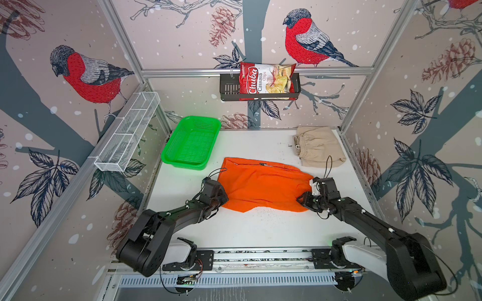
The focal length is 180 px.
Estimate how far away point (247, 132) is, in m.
1.260
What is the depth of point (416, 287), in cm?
39.8
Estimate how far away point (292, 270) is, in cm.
73.0
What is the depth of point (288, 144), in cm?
115.5
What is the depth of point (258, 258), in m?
0.761
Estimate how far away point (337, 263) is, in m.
0.675
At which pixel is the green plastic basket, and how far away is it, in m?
(191, 145), 1.150 m
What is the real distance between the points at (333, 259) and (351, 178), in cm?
45.9
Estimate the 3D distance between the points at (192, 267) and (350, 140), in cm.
114.6
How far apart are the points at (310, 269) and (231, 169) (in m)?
0.576
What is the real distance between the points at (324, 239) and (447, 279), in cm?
39.7
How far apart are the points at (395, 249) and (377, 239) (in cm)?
7.1
